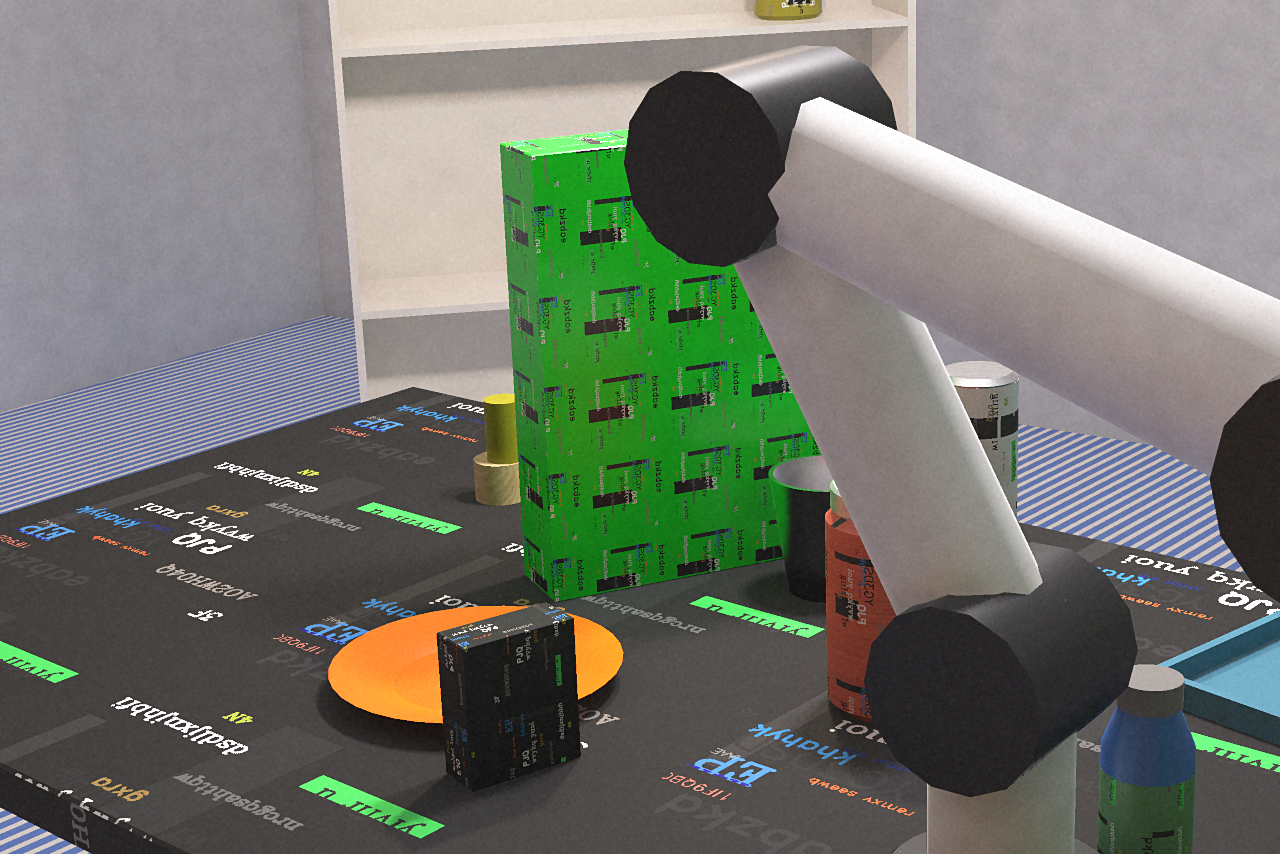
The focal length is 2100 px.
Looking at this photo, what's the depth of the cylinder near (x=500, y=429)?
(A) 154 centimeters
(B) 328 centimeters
A
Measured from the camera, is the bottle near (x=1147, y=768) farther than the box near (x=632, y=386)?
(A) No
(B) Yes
A
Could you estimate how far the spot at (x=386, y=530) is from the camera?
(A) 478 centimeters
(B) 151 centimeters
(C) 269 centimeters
B
